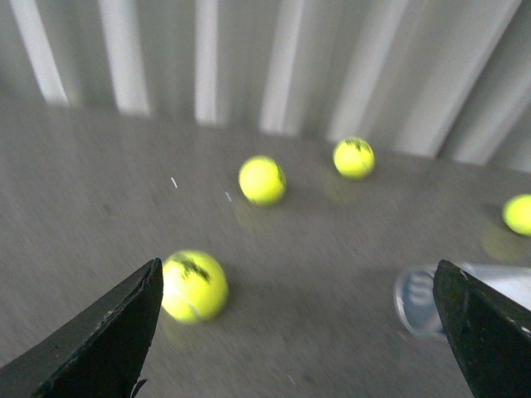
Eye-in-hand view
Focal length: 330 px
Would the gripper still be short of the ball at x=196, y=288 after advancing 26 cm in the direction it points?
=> No.
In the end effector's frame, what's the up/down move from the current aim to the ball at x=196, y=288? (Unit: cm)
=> 15.0 down
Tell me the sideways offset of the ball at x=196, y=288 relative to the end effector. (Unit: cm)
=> 7.2 to the left
